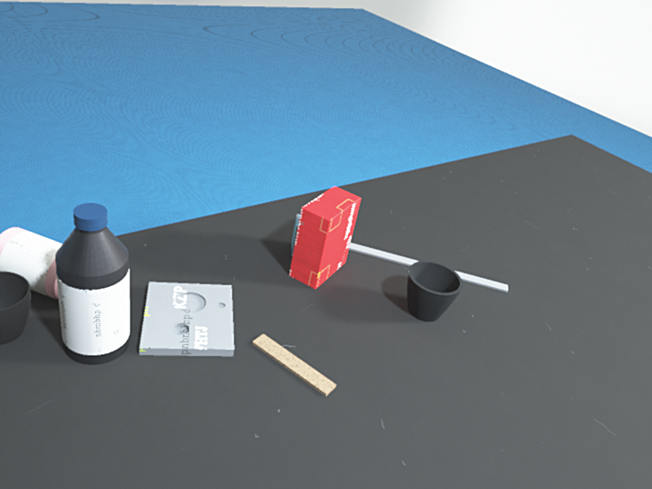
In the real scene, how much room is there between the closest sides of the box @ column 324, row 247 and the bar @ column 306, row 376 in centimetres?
12

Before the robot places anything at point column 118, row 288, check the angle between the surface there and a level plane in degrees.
90

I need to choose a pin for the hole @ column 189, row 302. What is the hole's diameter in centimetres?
4

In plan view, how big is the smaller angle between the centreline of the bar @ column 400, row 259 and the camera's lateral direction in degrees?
12

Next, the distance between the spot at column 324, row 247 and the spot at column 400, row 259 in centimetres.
18

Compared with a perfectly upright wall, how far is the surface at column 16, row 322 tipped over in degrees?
11

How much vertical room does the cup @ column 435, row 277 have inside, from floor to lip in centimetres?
6

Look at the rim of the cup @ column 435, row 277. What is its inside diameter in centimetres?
7

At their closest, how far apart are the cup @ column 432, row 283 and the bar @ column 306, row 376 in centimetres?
17

